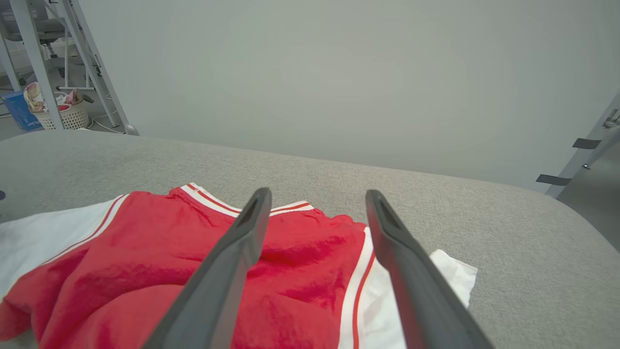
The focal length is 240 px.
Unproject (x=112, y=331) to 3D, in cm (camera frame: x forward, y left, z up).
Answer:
(14.1, 12.2, -9.9)

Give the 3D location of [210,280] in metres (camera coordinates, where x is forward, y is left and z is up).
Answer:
(0.064, 0.027, -0.029)

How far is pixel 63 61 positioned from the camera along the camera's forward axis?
205.7 centimetres

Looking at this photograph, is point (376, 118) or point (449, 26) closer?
point (449, 26)

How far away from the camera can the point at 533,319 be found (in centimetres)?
19.0

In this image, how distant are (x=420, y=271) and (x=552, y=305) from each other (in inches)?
9.77

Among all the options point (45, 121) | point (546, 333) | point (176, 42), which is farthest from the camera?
point (45, 121)

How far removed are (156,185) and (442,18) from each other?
1.729ft

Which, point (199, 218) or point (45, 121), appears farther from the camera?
point (45, 121)

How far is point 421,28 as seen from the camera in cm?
41.9

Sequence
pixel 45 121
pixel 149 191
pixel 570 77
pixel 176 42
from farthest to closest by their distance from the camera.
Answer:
pixel 45 121, pixel 176 42, pixel 570 77, pixel 149 191

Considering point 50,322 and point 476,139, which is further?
point 476,139

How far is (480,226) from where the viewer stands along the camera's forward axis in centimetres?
28.0

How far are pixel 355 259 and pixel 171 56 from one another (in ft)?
2.135

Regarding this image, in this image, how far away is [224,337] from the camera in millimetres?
62

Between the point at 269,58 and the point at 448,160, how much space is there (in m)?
0.466

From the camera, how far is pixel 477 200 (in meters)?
0.325

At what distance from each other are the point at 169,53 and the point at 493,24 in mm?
686

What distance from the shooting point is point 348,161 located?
61.2cm

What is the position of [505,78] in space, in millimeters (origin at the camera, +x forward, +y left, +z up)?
(426, -364, 175)

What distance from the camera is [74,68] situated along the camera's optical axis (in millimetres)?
2060

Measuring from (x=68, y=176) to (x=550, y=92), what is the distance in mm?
811

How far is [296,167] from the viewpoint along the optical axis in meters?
0.377
